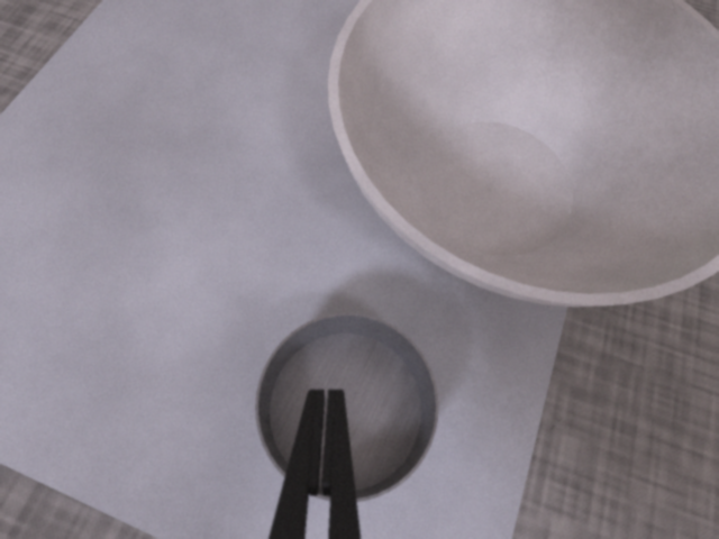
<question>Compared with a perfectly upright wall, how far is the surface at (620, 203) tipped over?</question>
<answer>39 deg.</answer>
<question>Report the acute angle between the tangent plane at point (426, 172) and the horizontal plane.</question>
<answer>0 deg.</answer>
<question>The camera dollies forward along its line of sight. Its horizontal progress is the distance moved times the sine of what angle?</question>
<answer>22 deg.</answer>
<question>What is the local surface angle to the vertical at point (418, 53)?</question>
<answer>34 deg.</answer>
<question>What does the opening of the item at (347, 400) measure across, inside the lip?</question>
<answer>6 centimetres.</answer>
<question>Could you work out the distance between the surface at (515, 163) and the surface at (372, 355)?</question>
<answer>12 centimetres.</answer>
